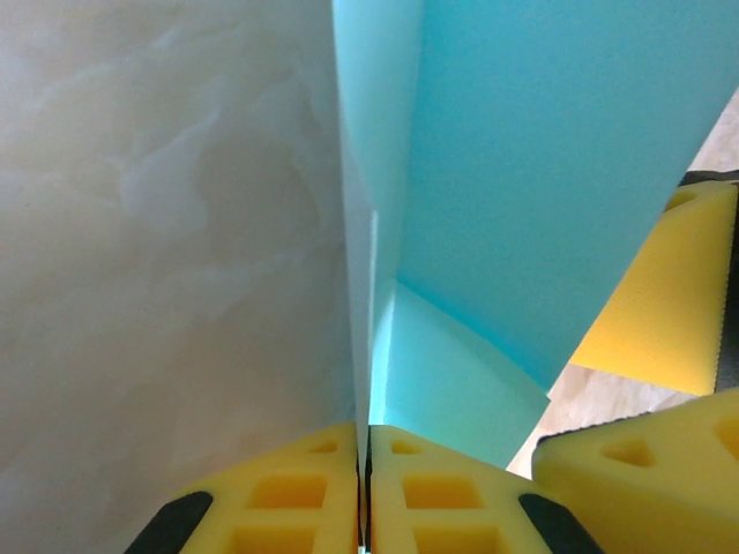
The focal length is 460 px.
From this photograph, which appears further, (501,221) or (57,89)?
(501,221)

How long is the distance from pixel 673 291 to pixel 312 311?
0.296 ft

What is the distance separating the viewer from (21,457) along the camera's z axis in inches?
2.61

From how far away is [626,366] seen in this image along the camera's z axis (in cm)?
12.2

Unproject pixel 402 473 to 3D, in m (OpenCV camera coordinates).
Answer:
(0.006, 0.030, 0.070)

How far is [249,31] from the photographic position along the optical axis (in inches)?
3.01

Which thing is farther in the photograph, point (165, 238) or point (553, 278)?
point (553, 278)

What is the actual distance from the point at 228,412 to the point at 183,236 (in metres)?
0.03

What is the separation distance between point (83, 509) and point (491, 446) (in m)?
0.09

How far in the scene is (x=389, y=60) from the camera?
9.3 centimetres

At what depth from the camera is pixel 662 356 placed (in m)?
0.12

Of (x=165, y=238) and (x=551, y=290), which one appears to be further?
(x=551, y=290)

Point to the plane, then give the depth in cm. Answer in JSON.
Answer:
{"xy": [520, 173], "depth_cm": 9.7}

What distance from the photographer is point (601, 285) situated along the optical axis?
0.344ft

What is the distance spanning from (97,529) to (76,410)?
0.02m

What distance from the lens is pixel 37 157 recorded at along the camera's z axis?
0.06 m

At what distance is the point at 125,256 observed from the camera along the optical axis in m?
0.07

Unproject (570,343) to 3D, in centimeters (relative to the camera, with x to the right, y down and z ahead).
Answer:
(5.2, 1.6, 11.3)
